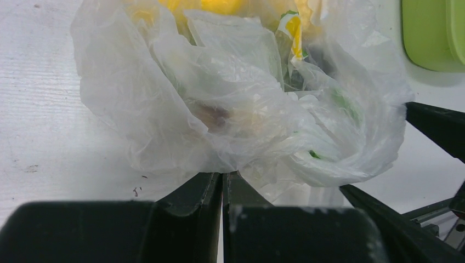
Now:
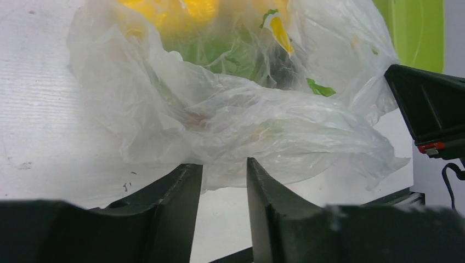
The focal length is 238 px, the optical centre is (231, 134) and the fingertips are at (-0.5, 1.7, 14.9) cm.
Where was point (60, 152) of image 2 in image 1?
[67, 154]
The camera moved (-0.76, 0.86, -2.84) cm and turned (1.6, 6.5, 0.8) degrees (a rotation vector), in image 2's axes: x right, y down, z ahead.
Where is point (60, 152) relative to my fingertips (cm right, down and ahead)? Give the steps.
In image 1: (67, 154)
Lens distortion: small
With the camera's turn undone = (67, 154) rotated by (-1.6, -6.5, -0.8) degrees = (23, 166)
Disparity in x = 23 - 60 = -37 px
Pixels from centre = 23 - 231 = -208 px
Depth = (focal length * move right - pixels from centre * move ahead) / disparity = (238 * (-0.76) - (-208) * (-2.84)) / (-37) = (-180.88 - 590.72) / (-37) = -771.6 / (-37) = 20.9 cm
Right of the camera: about -15.2 cm
Down from the camera: about 1.6 cm
Offset = (right, down, depth) - fingertips = (-15.2, 1.6, 20.9) - (-0.5, 1.7, 14.9) = (-14.7, -0.1, 6.0) cm
Is that point where the fingertips would close? no
